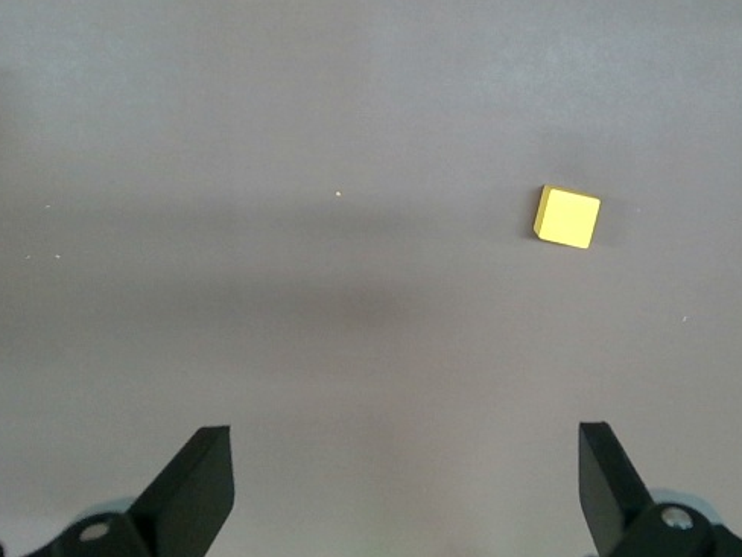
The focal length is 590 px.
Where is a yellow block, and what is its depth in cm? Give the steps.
Pixel: (567, 213)
Endpoints: (539, 210), (594, 224)
Span in pixels = sqrt((594 - 539)^2 + (224 - 210)^2) = 57 px
Physical span: about 5.3 cm
Distance from the camera = focal length * physical span / span in pixels = 590 * 5.3 / 57 = 54.9 cm
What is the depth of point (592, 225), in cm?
56.0
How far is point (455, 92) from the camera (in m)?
0.59
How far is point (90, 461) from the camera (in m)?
0.68
